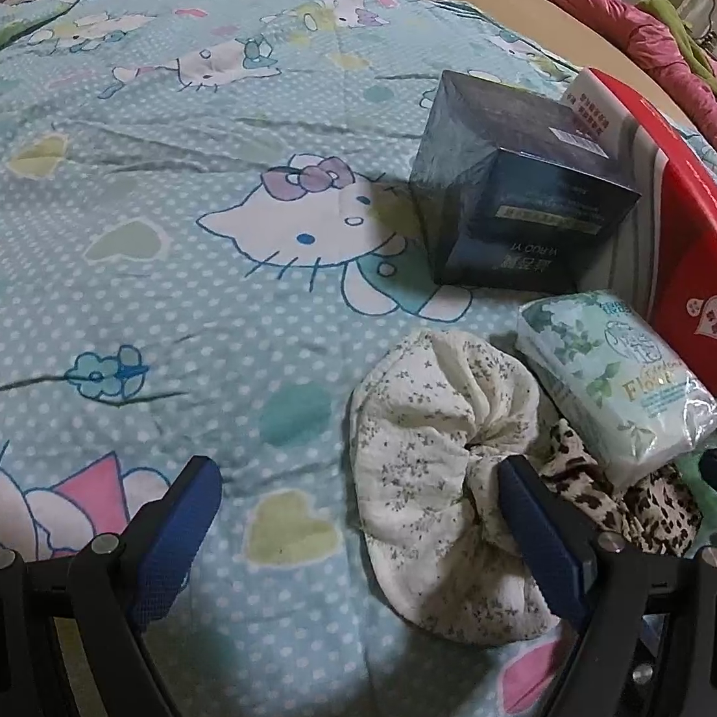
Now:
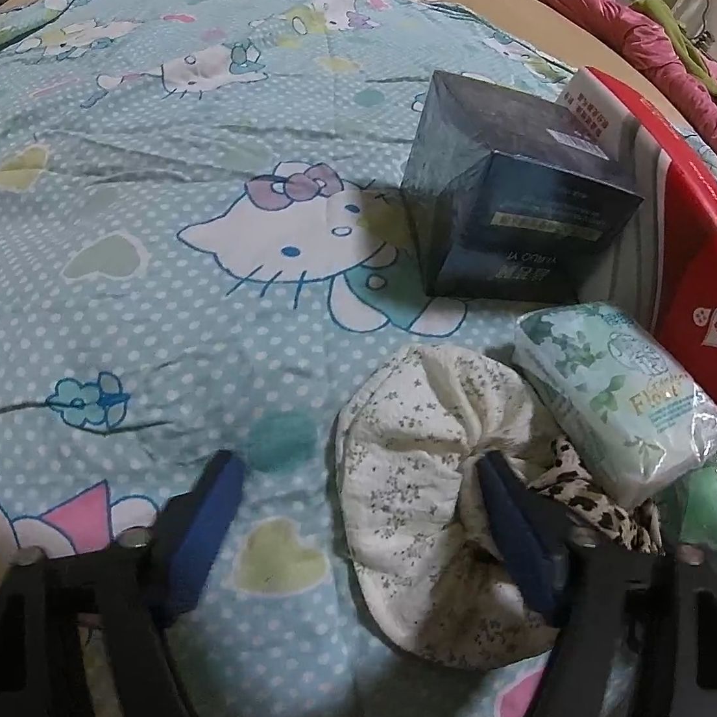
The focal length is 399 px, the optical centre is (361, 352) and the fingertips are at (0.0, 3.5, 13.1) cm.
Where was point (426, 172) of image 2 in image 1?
[434, 167]
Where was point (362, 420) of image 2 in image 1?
[374, 397]
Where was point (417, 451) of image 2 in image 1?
[427, 427]
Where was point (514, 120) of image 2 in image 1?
[518, 119]
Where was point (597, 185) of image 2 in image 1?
[596, 182]
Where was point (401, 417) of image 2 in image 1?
[411, 394]
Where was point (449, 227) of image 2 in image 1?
[456, 219]
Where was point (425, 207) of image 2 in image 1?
[433, 200]
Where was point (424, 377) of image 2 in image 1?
[434, 359]
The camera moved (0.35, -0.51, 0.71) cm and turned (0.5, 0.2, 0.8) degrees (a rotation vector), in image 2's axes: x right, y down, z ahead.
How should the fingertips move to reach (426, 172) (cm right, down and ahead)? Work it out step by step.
Same point in image 1: (434, 167)
Lens distortion: too large to triangulate
Depth by eye ≈ 15.9 cm
Right of the camera ≈ 2.8 cm
Down from the camera ≈ -7.8 cm
Offset = (right, down, depth) − fingertips = (2.8, -7.8, 15.9) − (0.0, 3.5, 13.1) = (2.8, -11.3, 2.8) cm
Between the fingers? no
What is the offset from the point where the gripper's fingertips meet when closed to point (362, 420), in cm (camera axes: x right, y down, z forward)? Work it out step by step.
Same point in image 1: (374, 397)
Lens distortion: small
Without the rotation = (374, 397) rotated by (-0.5, -0.2, -0.8) degrees = (373, 400)
Shift in y = 400 − 420 = -20 px
Pixels from centre = 400 − 352 = 48 px
Depth = (focal length × move down − pixels from centre × move ahead) / shift = (399 × (-0.51) − 48 × 0.71) / (-20) = (-203.49 − 34.08) / (-20) = -237.57 / (-20) = 11.9 cm
Right of the camera = (x − centre x) × depth / focal length = (362 − 361) × 11.9 / 399 = 0.0 cm
Down from the camera = (y − centre y) × depth / focal length = (420 − 352) × 11.9 / 399 = 2.0 cm
Offset = (right, down, depth) − fingertips = (0.0, 2.0, 11.9) − (0.0, 3.5, 13.1) = (0.0, -1.5, -1.2) cm
Between the fingers? maybe
